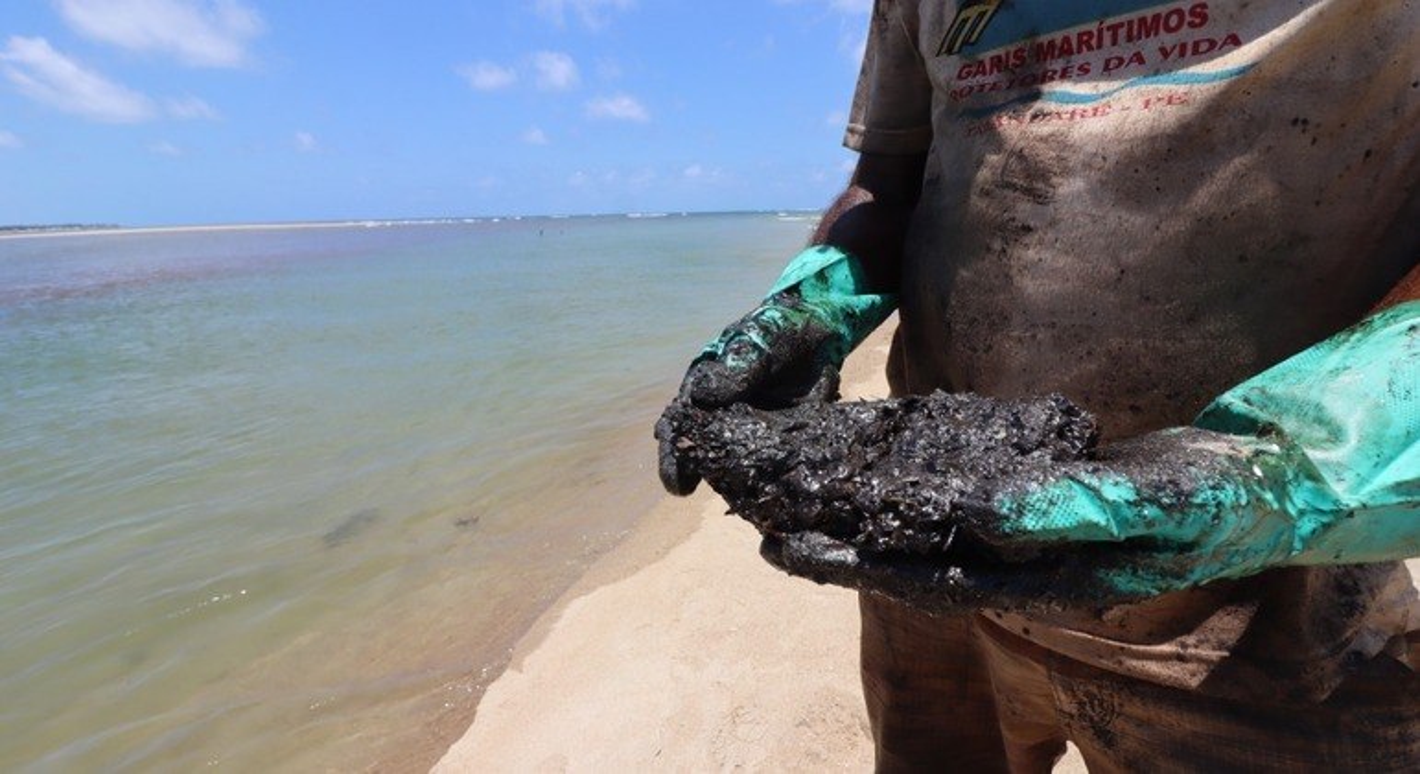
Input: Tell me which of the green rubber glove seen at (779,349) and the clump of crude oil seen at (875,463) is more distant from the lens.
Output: The green rubber glove
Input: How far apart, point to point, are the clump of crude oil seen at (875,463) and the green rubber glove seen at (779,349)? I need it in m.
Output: About 0.151 m
